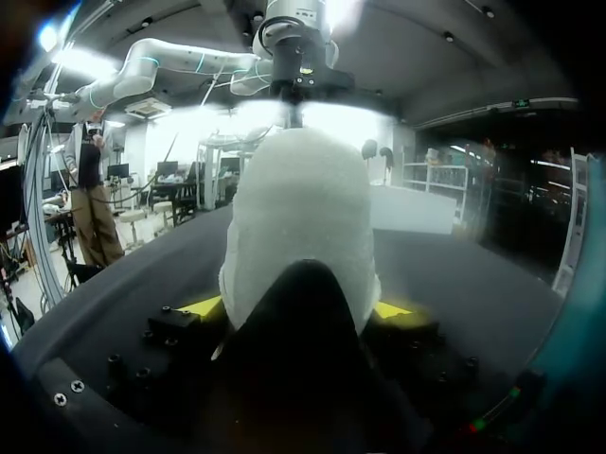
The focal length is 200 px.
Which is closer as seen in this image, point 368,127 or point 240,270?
point 240,270

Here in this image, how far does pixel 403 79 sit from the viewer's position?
8.875 feet

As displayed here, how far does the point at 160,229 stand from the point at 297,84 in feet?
10.354

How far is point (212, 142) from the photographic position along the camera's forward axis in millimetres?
1722

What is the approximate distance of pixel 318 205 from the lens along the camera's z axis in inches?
2.82

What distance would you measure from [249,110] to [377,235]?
4624 mm

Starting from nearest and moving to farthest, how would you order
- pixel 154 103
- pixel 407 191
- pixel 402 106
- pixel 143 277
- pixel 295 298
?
pixel 295 298 < pixel 143 277 < pixel 407 191 < pixel 154 103 < pixel 402 106

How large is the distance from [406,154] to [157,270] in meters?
5.462

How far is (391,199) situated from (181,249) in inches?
16.31

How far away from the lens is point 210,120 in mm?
3930

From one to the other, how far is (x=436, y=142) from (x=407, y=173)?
1193 millimetres

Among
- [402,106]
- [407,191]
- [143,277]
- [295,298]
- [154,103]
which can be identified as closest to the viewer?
[295,298]

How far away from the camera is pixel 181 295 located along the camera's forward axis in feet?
0.487

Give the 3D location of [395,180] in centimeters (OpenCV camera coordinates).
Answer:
(252.6, -126.0, 455.0)

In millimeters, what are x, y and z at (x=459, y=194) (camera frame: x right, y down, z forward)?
(2800, -602, 2537)

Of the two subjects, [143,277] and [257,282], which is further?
[143,277]

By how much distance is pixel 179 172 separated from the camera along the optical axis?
14.616 feet

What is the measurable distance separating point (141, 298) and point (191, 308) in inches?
3.99

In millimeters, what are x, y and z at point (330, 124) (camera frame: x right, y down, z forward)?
(804, -2446, 4145)

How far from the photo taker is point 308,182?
0.071 metres

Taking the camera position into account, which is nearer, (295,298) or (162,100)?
(295,298)

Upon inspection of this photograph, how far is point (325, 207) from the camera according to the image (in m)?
0.072

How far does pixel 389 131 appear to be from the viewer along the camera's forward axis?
13.840 ft
